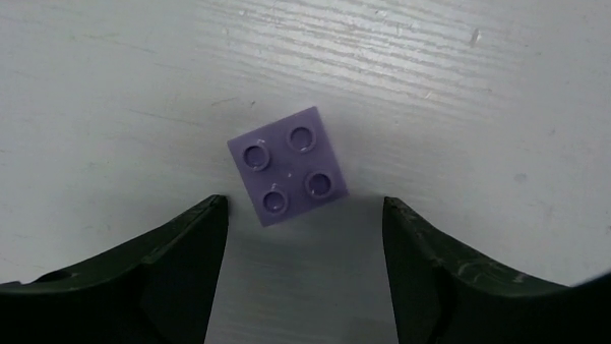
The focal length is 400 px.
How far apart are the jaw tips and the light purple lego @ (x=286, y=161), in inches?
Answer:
1.1 inches
